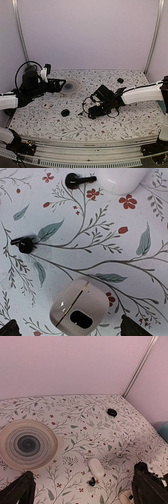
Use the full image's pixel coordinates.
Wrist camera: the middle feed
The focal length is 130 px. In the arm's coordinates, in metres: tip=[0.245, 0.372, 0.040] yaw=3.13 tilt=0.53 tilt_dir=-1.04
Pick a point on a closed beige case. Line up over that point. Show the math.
Closed beige case: pixel (79, 308)
Spot straight below the gripper: (72, 322)
Gap right in the picture ≈ 0.006 m
Gap up in the picture ≈ 0.013 m
Picture right, in the arm's axes = (cos(yaw), sin(yaw)) = (cos(3.13), sin(3.13)) = (-1.000, 0.012)
Picture up, in the arm's axes = (-sin(yaw), cos(yaw)) = (-0.012, -1.000)
Move = gap right × picture right + gap up × picture up = 0.006 × (-1.000, 0.012) + 0.013 × (-0.012, -1.000) = (-0.006, -0.013) m
New position = tip + move = (0.245, 0.372) + (-0.006, -0.013) = (0.239, 0.359) m
Distance to move = √((-0.006)² + (-0.013)²) = 0.014 m
Lined up before moving (within 0.02 m)? 0.014 < 0.02, so yes
